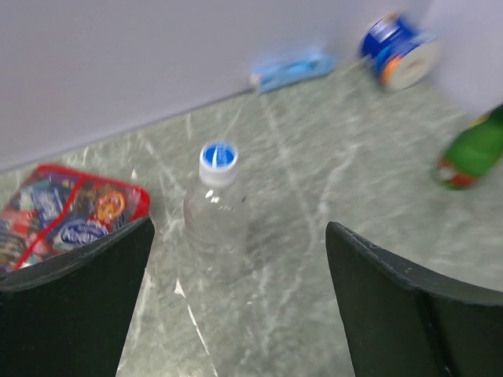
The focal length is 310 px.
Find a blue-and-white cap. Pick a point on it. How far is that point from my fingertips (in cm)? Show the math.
Where the fingertips would meet: at (238, 227), depth ≈ 14.9 cm
Blue-and-white cap: at (218, 156), depth ≈ 23.7 cm
Ahead = object depth − fingertip depth = 23.7 − 14.9 = 8.8 cm
Right of the fingertips ≈ -1.8 cm
Down from the fingertips ≈ -4.4 cm
Total distance = √(ahead² + right² + down²) = √(8.8² + (-1.8)² + (-4.4)²) = 10.0 cm
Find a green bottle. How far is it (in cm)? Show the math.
Position in the image: (475, 151)
Edges: (461, 133), (493, 165)
Size in the image = √((493 − 461)² + (165 − 133)²) = 45 px
Real size ≈ 6.0 cm
Depth = focal length × real size ÷ size in the image = 310 × 6.0 ÷ 45 = 41.3 cm
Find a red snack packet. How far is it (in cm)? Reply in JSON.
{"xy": [64, 208], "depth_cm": 38.6}
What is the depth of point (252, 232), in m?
0.434
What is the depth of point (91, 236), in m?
0.357
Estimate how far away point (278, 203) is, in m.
0.461
